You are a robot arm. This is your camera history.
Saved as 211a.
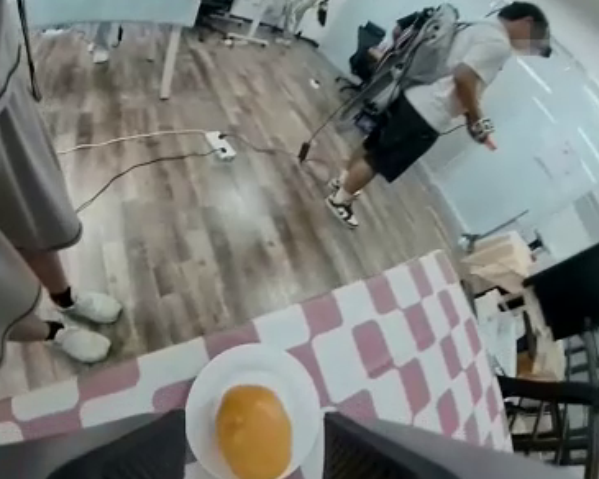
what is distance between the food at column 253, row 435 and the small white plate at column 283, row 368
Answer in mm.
about 97 millimeters

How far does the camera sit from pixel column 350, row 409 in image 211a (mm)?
about 283 millimeters

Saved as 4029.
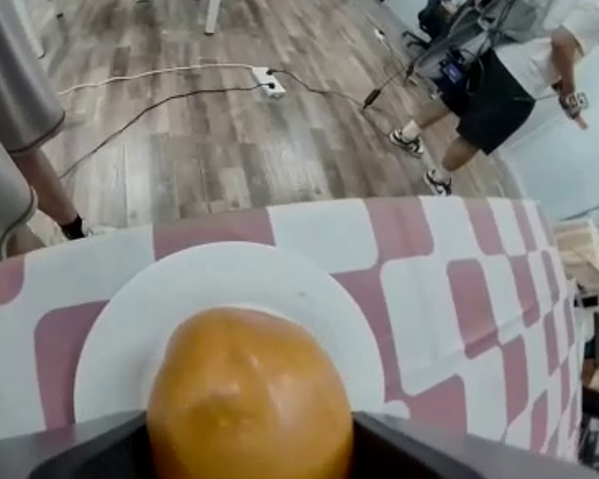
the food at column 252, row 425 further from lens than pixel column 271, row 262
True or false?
false

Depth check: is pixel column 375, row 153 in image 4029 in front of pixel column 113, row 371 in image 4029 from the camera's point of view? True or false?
false

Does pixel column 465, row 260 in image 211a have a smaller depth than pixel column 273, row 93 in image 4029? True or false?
false

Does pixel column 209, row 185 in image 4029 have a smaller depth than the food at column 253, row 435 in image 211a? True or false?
false

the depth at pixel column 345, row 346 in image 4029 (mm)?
about 124 millimeters

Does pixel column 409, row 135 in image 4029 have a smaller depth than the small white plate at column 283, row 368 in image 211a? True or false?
false

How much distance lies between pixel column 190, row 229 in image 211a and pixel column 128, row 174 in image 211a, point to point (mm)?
about 451 millimeters

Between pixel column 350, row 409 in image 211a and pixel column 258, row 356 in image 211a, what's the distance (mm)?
about 154 millimeters

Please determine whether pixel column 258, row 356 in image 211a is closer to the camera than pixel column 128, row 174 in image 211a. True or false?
true

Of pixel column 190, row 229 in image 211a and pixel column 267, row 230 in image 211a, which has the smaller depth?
pixel column 190, row 229 in image 211a

